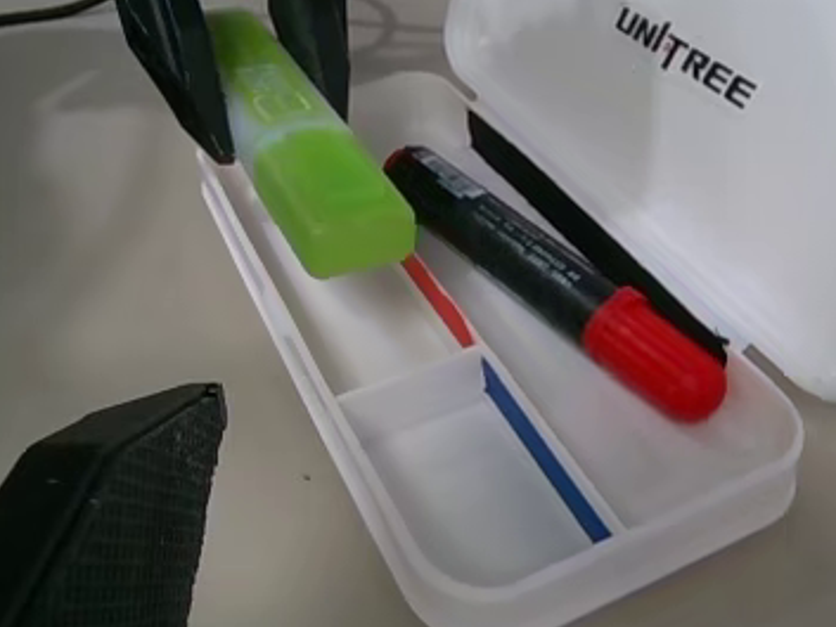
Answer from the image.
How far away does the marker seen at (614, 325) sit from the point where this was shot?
About 8 in
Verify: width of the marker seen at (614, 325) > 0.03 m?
No
